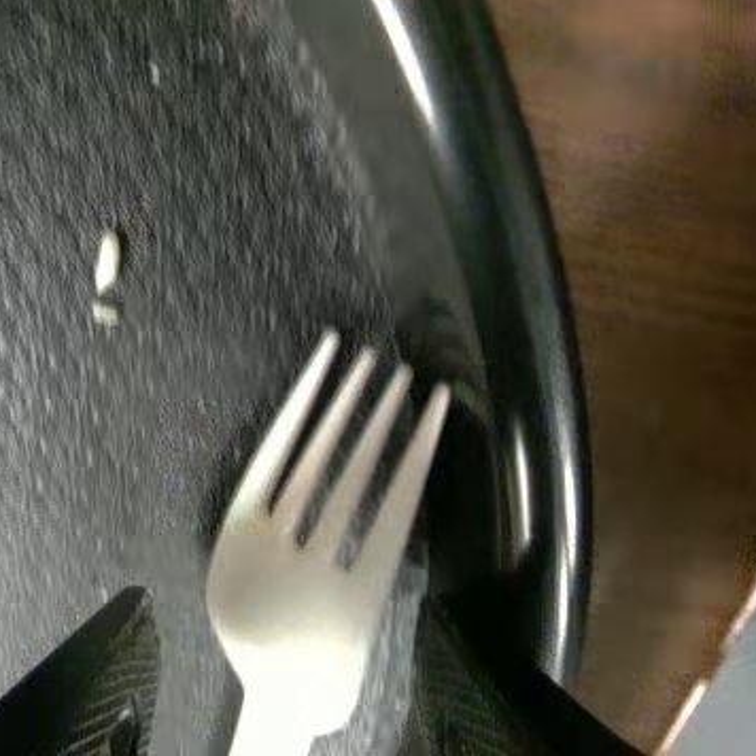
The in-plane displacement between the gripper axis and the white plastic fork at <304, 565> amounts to 0.3 centimeters right and 0.9 centimeters up.
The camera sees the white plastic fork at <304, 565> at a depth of 9.2 centimeters.
